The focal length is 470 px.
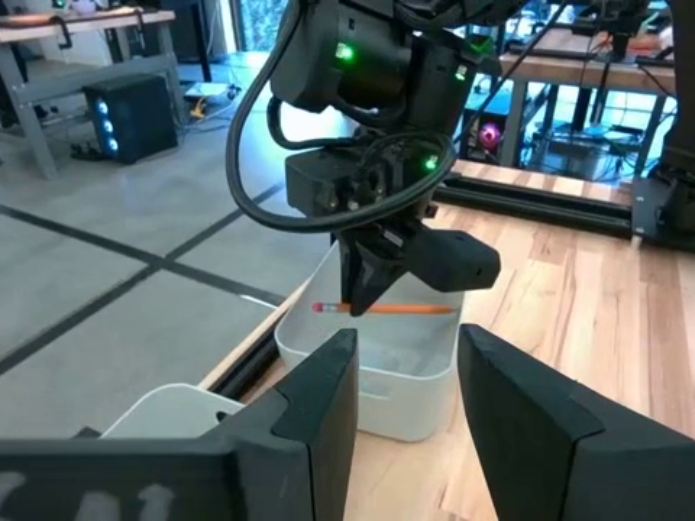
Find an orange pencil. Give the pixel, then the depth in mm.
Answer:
(393, 307), 389 mm

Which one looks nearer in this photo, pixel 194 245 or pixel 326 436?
pixel 326 436

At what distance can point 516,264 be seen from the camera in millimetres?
585

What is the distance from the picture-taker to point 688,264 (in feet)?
1.89

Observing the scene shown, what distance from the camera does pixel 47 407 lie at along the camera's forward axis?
4.782 ft

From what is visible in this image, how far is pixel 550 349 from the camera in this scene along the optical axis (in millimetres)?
455

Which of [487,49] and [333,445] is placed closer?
[333,445]

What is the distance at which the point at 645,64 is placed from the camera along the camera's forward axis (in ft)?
5.38

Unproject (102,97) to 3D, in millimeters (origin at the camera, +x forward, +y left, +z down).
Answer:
(2890, 1492, -991)

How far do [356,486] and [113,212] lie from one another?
2.61 metres

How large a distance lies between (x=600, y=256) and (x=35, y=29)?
10.261 feet

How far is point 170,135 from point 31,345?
202.4 centimetres

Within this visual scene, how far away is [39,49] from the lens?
10.548 feet

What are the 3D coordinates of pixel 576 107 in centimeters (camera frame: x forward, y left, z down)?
(299.6, -149.2, -99.3)

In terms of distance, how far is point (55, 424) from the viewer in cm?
140.4

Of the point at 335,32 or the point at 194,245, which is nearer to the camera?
the point at 335,32

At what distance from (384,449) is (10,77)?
10.613ft

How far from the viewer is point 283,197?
2700 millimetres
